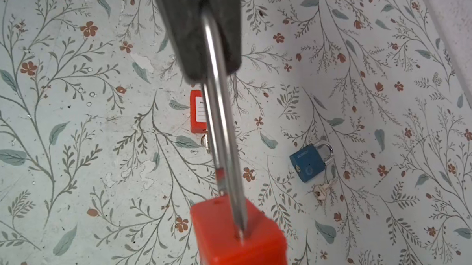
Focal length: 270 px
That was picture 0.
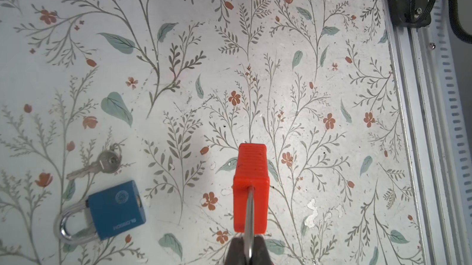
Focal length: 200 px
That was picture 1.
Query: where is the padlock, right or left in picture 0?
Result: Right
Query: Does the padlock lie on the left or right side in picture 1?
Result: Left
